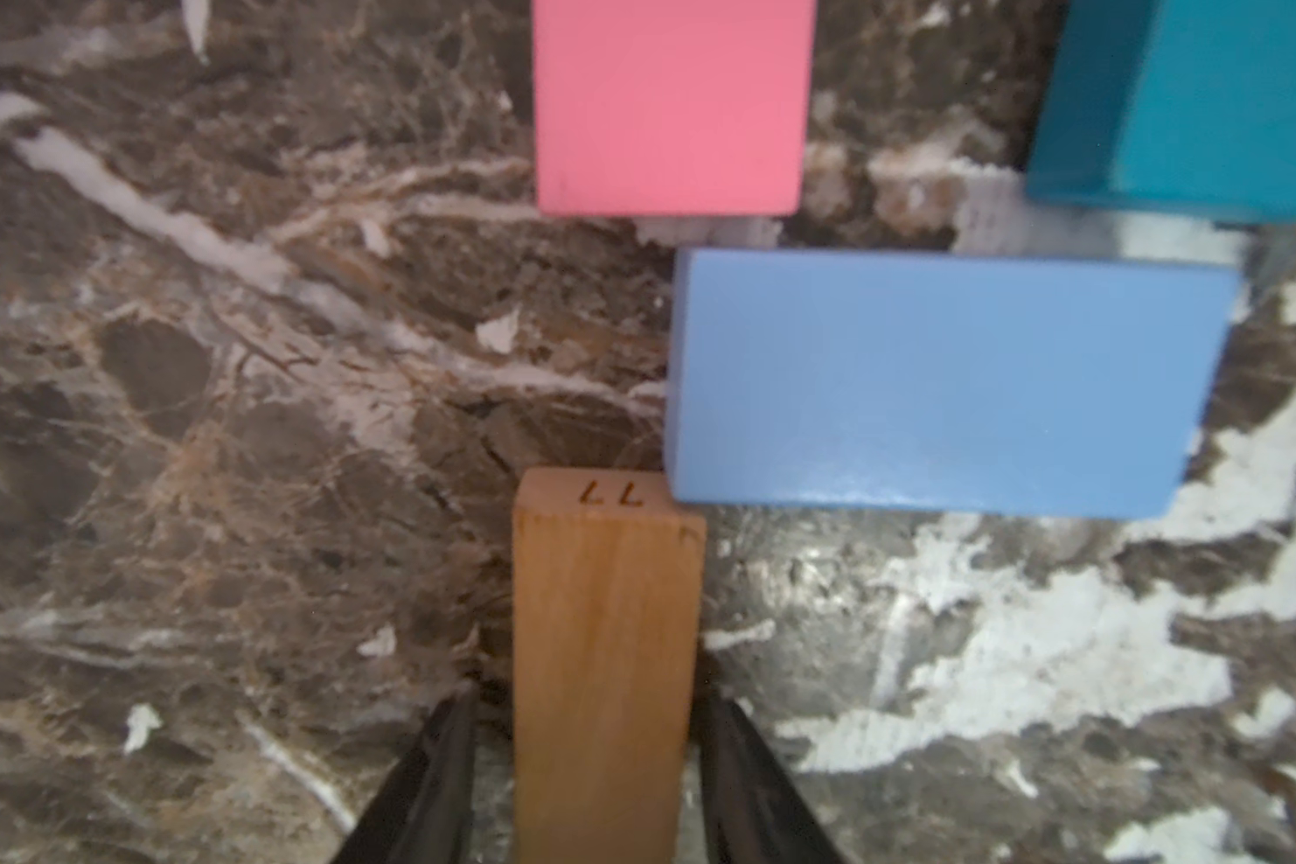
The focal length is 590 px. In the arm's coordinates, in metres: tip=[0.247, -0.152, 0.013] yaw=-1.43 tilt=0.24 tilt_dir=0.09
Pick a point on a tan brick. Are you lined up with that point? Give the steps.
Tan brick: at (607, 696)
Going straight down, the gripper lands at: (588, 732)
Offset right in the picture ≈ 0.003 m
Offset up in the picture ≈ 0.016 m
Picture right, in the arm's axes = (cos(yaw), sin(yaw)) = (cos(-1.43), sin(-1.43)) = (0.140, -0.990)
Picture up, in the arm's axes = (-sin(yaw), cos(yaw)) = (0.990, 0.140)
Move = offset right * picture right + offset up * picture up = 0.003 * (0.140, -0.990) + 0.016 * (0.990, 0.140) = (0.016, -0.001) m
New position = tip + move = (0.247, -0.152) + (0.016, -0.001) = (0.263, -0.153) m
Length of the move = sqrt(0.016^2 + (-0.001)^2) = 0.016 m
Lined up (within 0.02 m)? 0.016 < 0.02, so yes
